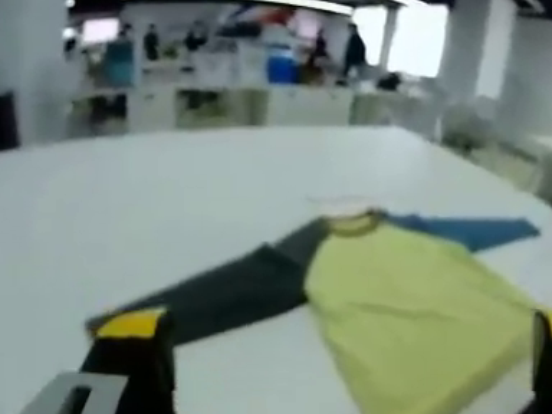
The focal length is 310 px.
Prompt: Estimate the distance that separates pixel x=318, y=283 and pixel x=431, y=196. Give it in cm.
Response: approx. 48 centimetres

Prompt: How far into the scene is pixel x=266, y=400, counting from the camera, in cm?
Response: approx. 29 centimetres

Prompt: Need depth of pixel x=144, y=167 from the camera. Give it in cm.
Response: approx. 80 centimetres

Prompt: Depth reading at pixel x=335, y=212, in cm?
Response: approx. 65 centimetres

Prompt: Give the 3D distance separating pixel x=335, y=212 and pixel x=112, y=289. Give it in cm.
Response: approx. 47 centimetres

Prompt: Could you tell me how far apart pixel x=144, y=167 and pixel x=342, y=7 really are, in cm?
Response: approx. 651 centimetres

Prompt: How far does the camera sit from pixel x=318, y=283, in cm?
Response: approx. 44 centimetres

